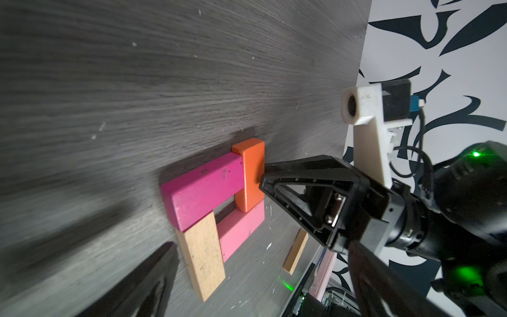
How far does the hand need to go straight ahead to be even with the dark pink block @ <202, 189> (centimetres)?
3.4 centimetres
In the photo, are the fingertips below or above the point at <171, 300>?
Above
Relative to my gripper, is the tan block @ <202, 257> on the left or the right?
Left
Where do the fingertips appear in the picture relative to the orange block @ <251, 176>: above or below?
Below
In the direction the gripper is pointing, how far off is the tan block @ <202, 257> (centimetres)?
2.5 centimetres
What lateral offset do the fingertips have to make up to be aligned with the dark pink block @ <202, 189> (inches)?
Left: 1.5 inches
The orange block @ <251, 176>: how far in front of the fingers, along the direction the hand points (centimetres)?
7.2 centimetres
